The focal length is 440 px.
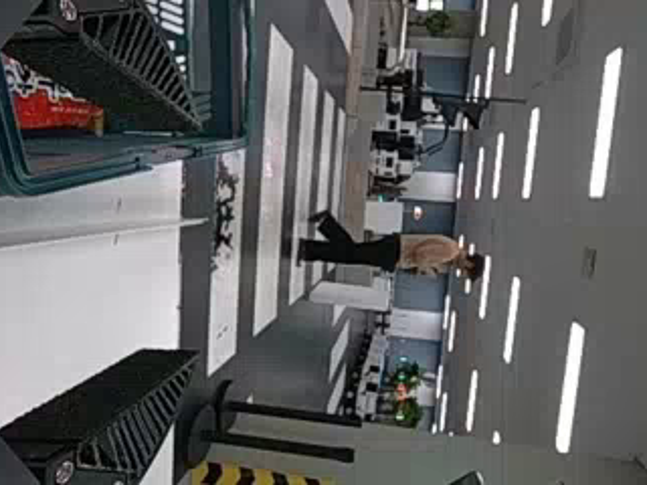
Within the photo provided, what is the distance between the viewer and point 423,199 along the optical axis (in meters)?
13.978

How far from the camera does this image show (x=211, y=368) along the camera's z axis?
263.0 cm

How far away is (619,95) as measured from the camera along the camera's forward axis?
3442mm

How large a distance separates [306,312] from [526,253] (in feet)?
10.172

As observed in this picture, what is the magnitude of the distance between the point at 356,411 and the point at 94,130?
31.312 feet

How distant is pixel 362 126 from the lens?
7.377m

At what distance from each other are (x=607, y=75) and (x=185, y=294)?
3.811 metres

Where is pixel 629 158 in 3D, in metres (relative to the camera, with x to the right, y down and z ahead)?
(2.339, -0.642, 3.166)

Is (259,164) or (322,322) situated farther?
(322,322)

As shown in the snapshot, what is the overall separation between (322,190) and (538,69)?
3.595m

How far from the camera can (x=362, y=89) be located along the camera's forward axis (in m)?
6.397

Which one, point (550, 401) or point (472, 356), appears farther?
point (472, 356)

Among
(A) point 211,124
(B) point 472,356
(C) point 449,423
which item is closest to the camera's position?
(A) point 211,124

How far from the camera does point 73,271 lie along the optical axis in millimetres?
465

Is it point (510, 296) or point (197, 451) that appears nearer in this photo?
point (197, 451)

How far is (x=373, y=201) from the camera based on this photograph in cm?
878.0

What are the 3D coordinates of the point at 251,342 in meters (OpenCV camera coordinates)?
(-0.522, 0.738, 3.276)

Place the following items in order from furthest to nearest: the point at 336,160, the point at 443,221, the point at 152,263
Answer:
the point at 443,221
the point at 336,160
the point at 152,263

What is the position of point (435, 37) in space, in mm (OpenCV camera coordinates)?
(3542, -6477, 13514)

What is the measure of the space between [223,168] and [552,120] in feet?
14.508

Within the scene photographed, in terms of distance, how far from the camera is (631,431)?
2.778 m

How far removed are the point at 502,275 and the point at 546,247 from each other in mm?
2179

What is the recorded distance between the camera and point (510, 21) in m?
8.012
